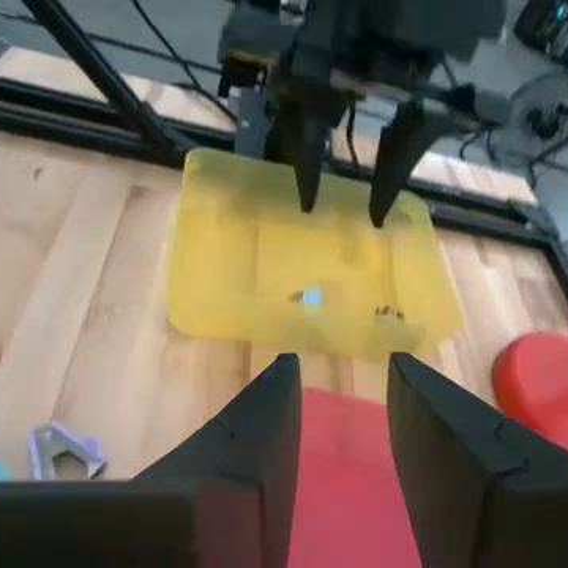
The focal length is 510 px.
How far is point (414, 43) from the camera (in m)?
0.252
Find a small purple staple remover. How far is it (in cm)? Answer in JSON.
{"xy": [54, 442], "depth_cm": 32.9}
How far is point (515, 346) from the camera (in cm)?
50.3
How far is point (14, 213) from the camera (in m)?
0.465
